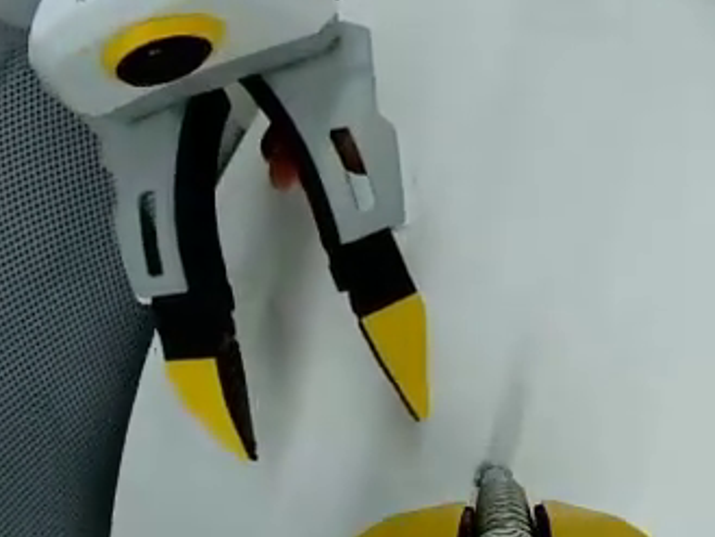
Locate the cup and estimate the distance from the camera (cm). This photo doesn't show any cup.
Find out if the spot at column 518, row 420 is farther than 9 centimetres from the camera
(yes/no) yes
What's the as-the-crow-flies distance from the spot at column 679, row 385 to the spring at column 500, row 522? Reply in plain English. ~14.7 centimetres
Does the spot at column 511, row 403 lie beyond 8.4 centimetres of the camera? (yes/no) yes
